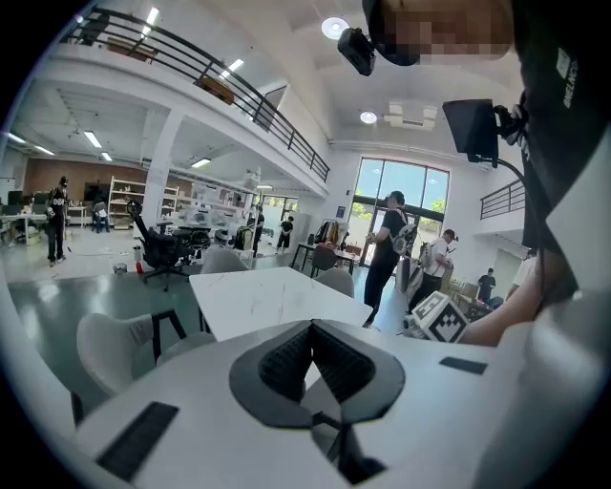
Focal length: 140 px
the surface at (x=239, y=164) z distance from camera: 3.22m
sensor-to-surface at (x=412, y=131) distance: 3.28m
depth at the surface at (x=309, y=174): 4.03m
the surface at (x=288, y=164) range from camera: 3.29m
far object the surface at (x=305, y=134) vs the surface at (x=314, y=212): the surface at (x=314, y=212)
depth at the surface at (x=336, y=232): 4.82m
